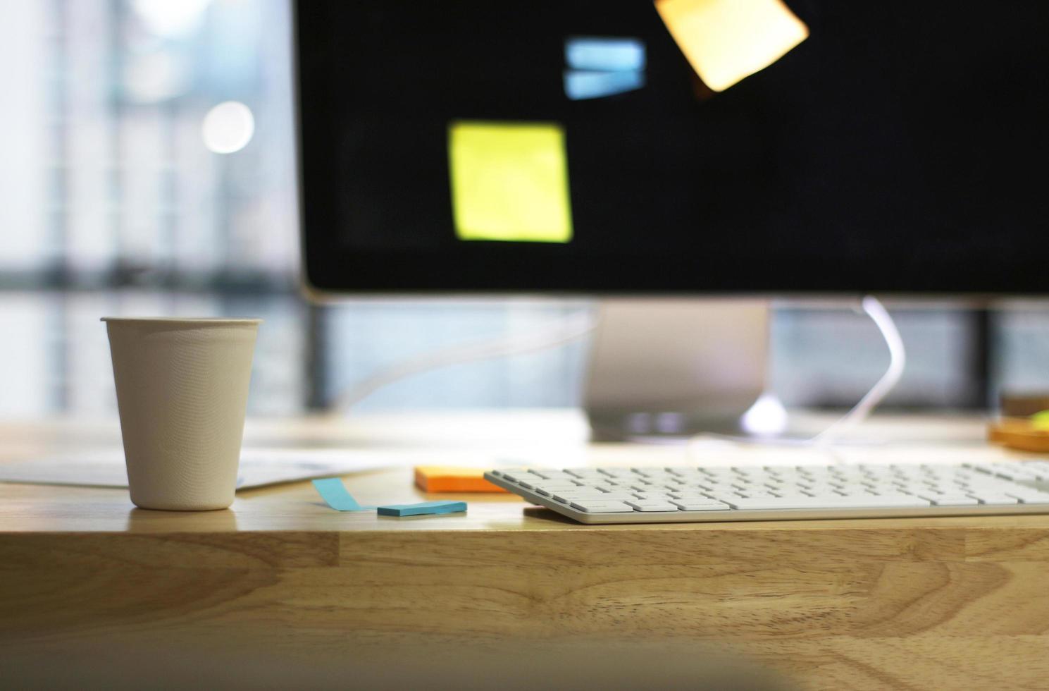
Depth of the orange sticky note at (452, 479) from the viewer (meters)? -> Maybe 0.730 m.
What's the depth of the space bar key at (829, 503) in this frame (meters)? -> Maybe 0.667 m.
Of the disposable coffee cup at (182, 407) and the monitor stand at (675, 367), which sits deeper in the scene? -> It would be the monitor stand.
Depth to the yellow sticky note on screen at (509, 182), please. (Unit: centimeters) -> It's about 97.3 cm away.
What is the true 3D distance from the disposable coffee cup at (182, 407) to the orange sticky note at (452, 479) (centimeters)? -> The distance is about 14.7 cm.
